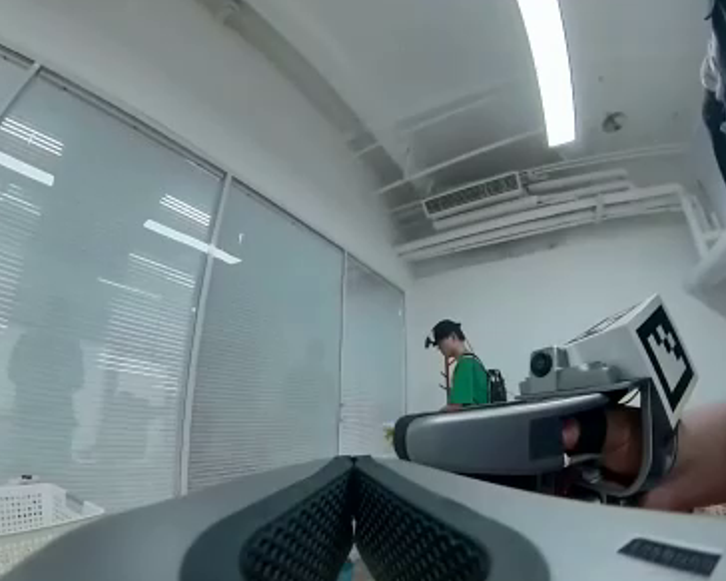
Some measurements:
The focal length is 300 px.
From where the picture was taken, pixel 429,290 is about 301 centimetres away.
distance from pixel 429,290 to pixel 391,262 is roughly 50 centimetres
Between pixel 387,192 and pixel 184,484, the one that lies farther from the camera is pixel 387,192.
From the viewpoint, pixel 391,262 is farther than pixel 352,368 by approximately 78 centimetres.
